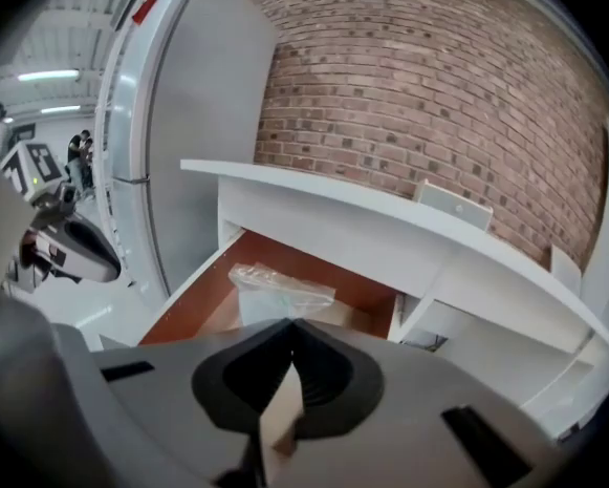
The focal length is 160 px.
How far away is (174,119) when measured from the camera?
30.1 centimetres

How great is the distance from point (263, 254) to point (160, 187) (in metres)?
0.389

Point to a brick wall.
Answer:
[430, 86]

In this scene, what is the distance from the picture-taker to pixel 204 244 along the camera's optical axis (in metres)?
0.607

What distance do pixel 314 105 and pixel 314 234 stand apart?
722mm

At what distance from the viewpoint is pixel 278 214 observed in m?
0.193

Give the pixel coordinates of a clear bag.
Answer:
[275,285]

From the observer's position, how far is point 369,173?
0.601 meters

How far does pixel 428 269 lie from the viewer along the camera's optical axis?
0.461 feet

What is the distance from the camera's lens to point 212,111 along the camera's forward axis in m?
0.400

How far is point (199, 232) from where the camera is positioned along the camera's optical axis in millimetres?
559

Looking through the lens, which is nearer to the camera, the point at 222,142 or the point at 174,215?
the point at 174,215

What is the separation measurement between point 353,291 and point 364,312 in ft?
0.198

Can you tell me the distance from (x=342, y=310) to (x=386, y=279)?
159 mm

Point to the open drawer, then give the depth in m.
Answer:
[183, 312], 0.203 m

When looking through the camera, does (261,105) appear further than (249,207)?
Yes

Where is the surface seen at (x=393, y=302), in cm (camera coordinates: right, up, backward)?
(12.7, -8.3, -20.4)

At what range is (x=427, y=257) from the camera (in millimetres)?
137

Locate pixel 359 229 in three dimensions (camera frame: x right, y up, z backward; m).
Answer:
(0.056, 0.015, -0.157)
